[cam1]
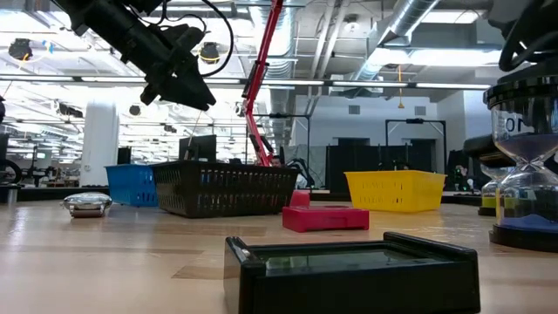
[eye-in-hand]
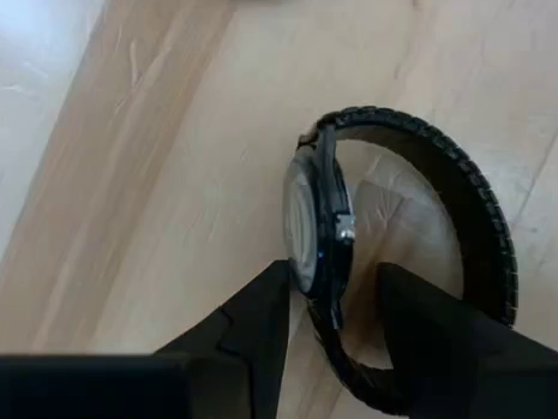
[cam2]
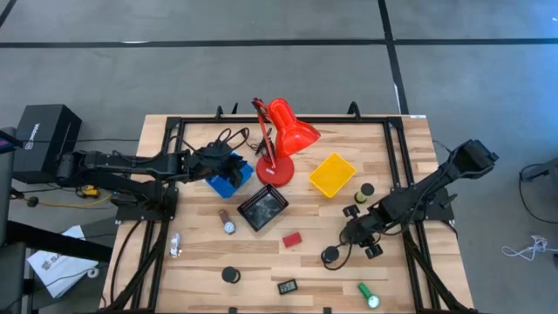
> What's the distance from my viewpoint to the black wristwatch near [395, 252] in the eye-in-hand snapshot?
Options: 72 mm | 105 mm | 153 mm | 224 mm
105 mm
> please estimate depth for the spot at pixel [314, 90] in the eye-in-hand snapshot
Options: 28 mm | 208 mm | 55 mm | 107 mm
107 mm
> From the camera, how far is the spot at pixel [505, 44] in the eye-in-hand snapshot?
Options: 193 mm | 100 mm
100 mm
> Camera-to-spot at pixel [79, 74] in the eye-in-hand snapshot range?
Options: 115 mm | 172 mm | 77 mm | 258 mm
115 mm
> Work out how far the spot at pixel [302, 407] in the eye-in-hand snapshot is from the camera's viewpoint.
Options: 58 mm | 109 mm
109 mm
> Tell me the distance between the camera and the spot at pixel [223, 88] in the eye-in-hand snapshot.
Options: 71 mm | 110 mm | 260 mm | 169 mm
110 mm
